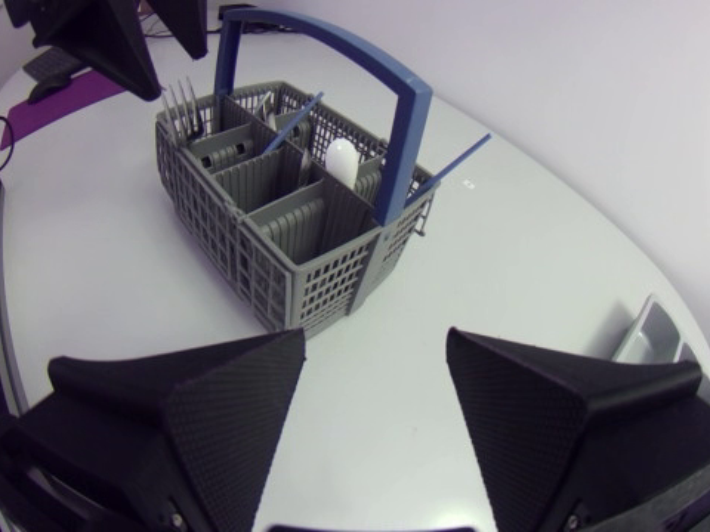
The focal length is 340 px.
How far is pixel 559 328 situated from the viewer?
343mm

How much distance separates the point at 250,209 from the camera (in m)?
0.27

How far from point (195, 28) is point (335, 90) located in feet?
1.61

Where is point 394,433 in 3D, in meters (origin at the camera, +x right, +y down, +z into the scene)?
(0.029, 0.134, 0.243)

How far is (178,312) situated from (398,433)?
212 millimetres

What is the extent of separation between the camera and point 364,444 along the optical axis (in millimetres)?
233

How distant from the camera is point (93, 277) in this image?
0.26m

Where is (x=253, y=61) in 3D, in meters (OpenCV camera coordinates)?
(-0.244, -0.469, 0.651)

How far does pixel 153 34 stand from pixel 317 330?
3.613 ft

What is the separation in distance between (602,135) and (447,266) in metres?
0.49

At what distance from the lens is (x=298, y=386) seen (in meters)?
0.25

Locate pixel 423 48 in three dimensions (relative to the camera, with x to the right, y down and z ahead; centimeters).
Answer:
(15.8, -52.5, 67.5)

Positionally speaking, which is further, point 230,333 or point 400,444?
point 230,333

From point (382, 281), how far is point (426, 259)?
7.0cm

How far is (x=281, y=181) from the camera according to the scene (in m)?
0.27

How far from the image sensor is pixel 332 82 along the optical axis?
637 millimetres

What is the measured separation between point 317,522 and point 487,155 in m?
0.61

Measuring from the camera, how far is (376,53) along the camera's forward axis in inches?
6.12

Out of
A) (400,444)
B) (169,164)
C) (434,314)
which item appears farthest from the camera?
(434,314)

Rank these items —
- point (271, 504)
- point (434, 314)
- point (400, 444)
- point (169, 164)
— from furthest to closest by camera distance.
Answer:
point (434, 314), point (169, 164), point (400, 444), point (271, 504)

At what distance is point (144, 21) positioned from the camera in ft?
2.84

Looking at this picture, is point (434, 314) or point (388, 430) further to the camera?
point (434, 314)
